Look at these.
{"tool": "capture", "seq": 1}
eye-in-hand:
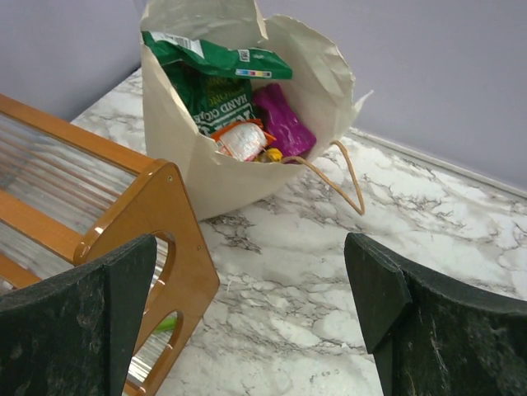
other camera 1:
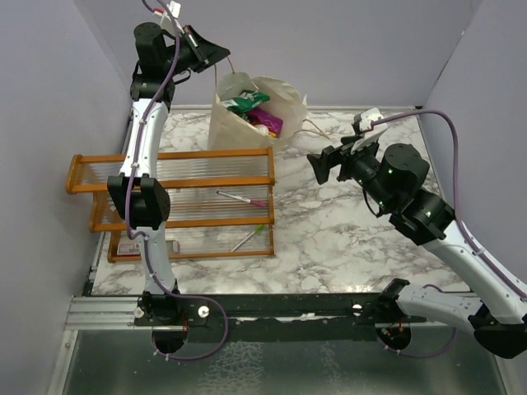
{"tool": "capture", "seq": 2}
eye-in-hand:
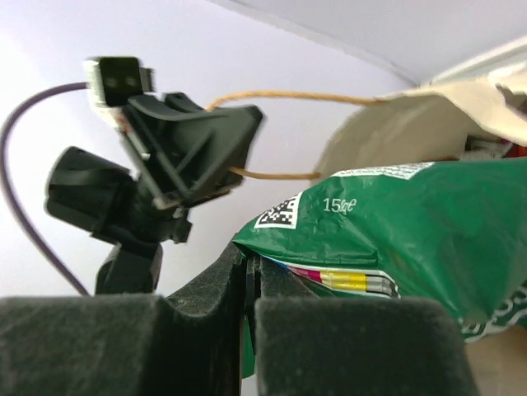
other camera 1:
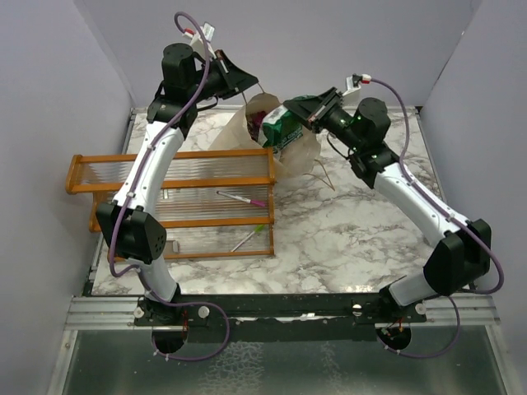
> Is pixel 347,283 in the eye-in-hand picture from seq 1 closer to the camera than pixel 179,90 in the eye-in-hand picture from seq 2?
Yes
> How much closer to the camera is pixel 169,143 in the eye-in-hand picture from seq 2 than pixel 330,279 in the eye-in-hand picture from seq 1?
10.2 inches
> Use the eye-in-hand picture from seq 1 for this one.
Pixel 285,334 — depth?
18.6 inches
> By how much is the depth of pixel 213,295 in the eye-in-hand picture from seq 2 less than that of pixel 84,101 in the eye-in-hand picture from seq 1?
28.1 inches
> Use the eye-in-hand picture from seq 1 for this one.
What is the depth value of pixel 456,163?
25.6 inches
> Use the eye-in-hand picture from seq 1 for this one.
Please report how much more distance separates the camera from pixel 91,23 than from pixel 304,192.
4.0 inches
